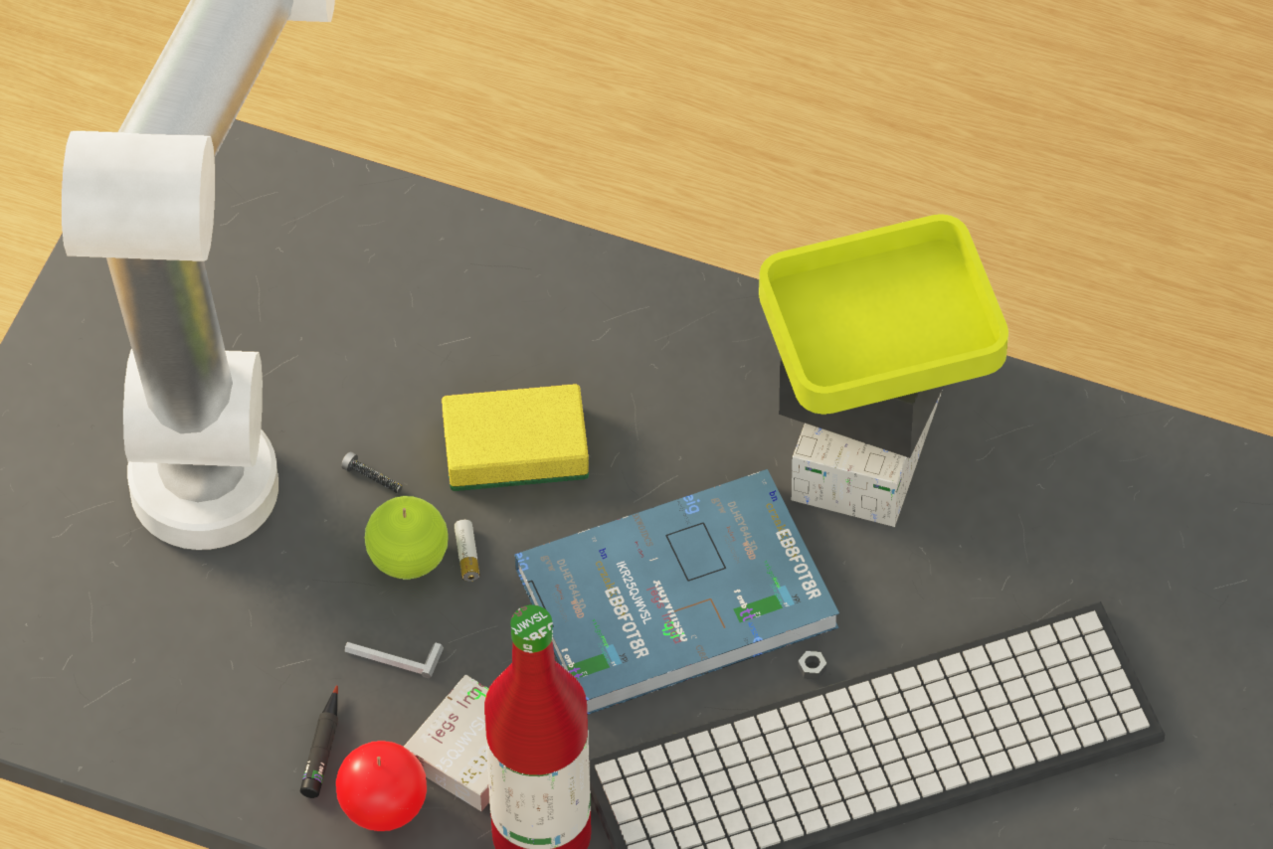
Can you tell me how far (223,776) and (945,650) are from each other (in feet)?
1.871

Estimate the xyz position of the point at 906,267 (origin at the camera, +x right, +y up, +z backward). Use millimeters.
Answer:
(213, 124, -4210)

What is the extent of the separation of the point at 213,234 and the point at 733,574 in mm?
554

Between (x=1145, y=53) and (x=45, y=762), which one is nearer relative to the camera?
(x=45, y=762)

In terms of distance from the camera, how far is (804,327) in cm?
417.8

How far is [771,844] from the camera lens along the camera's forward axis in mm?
4058

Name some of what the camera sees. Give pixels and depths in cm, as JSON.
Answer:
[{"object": "marker", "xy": [320, 749], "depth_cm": 411.1}, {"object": "sponge", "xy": [515, 437], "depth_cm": 425.2}]

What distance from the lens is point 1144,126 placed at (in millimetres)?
5413

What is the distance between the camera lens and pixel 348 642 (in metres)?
4.174

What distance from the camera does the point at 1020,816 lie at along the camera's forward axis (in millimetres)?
4088

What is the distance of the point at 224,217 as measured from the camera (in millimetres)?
4421

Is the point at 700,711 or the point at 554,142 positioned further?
the point at 554,142

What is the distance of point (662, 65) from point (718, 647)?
55.96 inches

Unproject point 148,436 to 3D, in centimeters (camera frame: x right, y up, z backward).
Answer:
(-37.9, -1.0, -413.3)

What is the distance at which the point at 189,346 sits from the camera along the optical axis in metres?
3.981

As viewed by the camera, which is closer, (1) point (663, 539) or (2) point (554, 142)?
(1) point (663, 539)

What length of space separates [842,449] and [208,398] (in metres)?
0.509

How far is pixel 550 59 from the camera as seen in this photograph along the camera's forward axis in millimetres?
5470
